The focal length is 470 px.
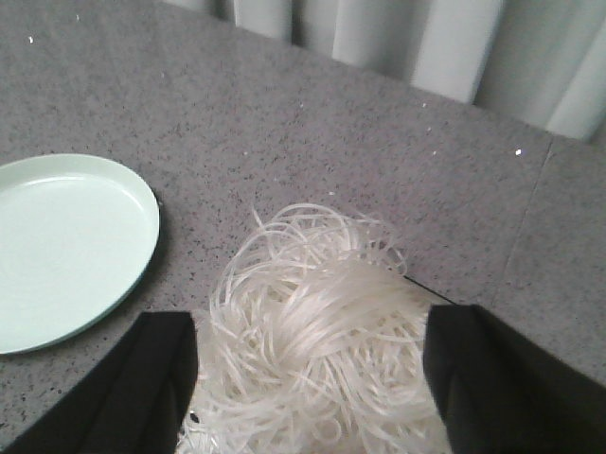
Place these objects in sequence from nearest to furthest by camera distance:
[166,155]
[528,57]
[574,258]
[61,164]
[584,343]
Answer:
1. [584,343]
2. [574,258]
3. [61,164]
4. [166,155]
5. [528,57]

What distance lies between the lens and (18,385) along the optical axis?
302 mm

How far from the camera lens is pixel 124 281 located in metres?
0.35

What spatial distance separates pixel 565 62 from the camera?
456 millimetres

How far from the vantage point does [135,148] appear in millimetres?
449

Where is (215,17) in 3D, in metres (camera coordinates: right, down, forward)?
(-0.115, -0.270, 0.638)

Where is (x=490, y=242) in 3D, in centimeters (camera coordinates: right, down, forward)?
(15.8, 2.2, 39.1)

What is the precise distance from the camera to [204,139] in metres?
0.46

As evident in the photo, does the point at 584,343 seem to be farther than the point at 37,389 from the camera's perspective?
Yes

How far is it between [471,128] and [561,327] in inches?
8.86

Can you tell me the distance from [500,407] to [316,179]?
1.181 ft

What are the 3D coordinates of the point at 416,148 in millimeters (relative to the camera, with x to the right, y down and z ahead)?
(115, -68, 463)

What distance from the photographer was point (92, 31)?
0.58 metres

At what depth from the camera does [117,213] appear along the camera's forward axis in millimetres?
390

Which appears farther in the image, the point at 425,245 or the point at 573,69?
the point at 573,69

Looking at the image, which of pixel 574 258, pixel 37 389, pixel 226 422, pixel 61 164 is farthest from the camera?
pixel 61 164

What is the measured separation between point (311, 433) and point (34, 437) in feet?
0.56

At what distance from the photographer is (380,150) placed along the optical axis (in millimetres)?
459

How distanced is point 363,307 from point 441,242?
17.9cm

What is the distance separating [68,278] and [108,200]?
0.255 ft

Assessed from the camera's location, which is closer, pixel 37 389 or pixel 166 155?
pixel 37 389

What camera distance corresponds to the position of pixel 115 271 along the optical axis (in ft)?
1.16

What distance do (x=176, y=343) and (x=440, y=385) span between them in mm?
54
